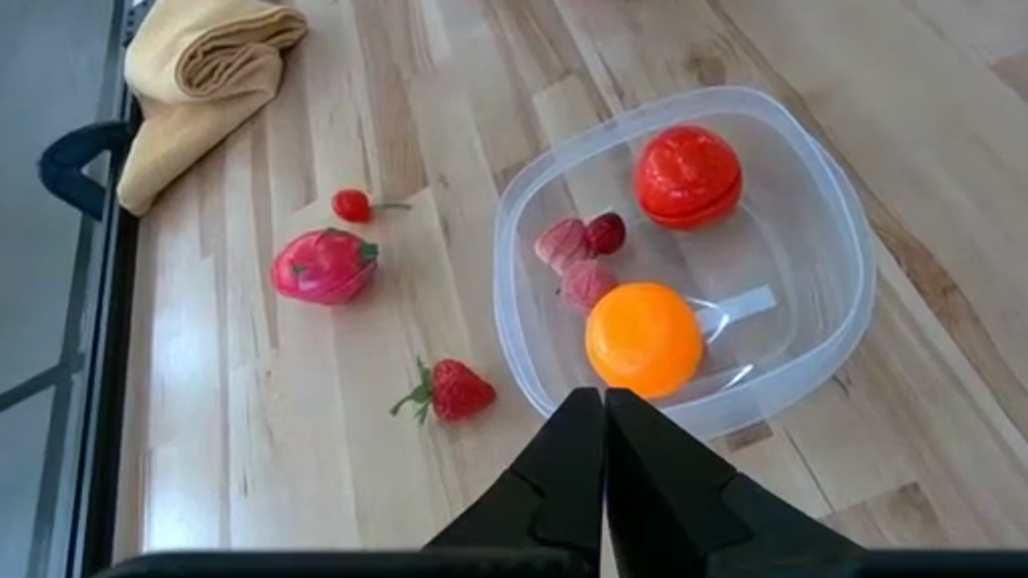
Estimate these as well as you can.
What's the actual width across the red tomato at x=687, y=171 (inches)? 2.0 in
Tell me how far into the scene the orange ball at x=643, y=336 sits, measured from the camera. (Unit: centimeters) 28.5 cm
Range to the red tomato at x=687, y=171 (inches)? 12.1 in
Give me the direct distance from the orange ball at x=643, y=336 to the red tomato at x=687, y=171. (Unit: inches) 3.3 in
